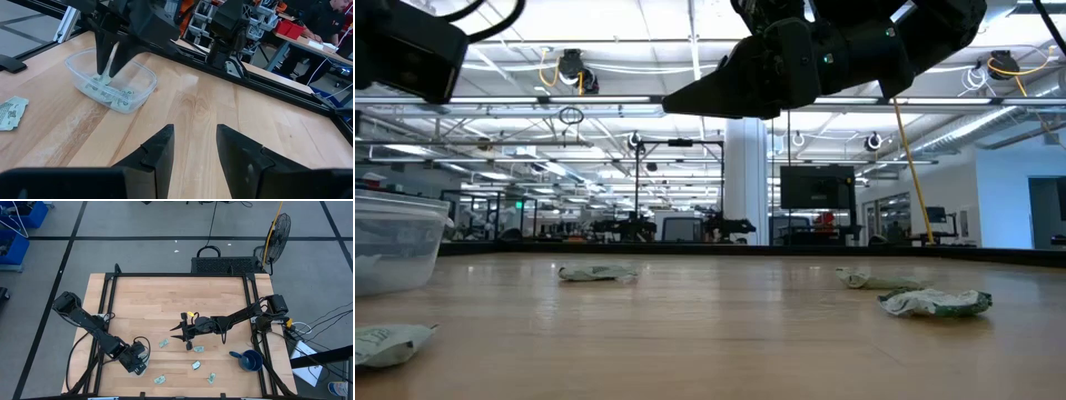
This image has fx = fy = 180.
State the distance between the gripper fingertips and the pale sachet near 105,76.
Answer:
Roughly 23.5 centimeters
